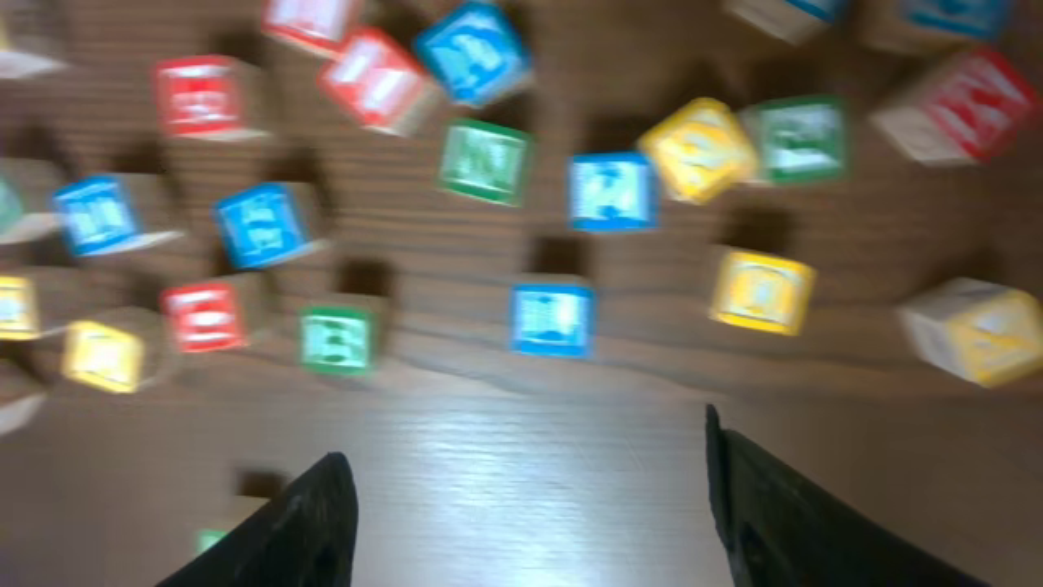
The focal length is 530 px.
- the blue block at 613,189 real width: 3.4 cm.
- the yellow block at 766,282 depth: 21.4 cm.
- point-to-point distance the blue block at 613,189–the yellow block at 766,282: 7.3 cm.
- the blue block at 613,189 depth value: 21.3 cm.
